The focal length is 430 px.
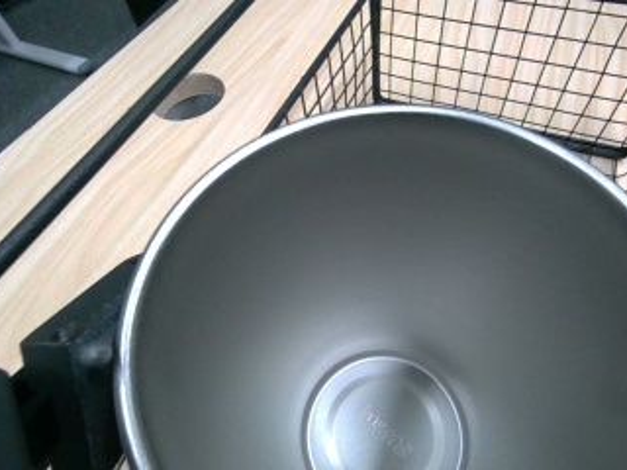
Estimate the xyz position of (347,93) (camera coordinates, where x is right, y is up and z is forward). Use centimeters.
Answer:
(2.2, 9.0, 26.9)

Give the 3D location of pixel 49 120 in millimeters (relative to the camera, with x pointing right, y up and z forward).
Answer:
(-177, 77, 297)

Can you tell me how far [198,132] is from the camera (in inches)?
10.66

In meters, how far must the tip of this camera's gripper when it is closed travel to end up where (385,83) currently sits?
0.197

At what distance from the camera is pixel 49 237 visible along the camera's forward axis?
0.779 ft

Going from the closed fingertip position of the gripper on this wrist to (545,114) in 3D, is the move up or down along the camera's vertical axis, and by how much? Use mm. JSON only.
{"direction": "up", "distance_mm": 79}

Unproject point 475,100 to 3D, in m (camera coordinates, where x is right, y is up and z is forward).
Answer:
(0.101, 0.083, 0.257)

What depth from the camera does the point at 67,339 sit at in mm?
55

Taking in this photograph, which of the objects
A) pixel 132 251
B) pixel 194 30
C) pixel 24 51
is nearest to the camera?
pixel 132 251

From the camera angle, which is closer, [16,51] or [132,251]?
[132,251]

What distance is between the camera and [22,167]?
0.273 metres

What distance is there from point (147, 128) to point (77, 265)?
0.333 ft

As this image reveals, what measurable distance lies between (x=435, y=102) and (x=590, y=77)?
0.101 meters

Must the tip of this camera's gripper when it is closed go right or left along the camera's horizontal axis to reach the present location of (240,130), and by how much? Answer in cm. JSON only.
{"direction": "left", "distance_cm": 6.2}

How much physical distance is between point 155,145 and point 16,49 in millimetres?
1724

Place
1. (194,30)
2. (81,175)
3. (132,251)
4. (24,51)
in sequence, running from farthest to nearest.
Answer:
(24,51)
(194,30)
(81,175)
(132,251)

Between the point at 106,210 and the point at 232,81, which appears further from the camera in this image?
the point at 232,81

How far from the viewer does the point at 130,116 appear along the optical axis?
291mm

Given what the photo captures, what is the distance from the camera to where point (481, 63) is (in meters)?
0.276

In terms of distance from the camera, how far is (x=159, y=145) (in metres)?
0.269

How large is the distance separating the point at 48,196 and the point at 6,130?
1.434m

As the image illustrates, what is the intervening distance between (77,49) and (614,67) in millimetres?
1826

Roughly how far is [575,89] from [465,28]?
93 millimetres

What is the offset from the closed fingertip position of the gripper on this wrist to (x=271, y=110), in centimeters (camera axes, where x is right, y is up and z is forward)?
(-4.4, 8.7, 16.2)

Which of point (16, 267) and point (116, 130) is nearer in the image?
point (16, 267)

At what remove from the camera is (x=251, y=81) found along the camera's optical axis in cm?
29.5

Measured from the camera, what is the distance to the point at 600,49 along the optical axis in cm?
27.0
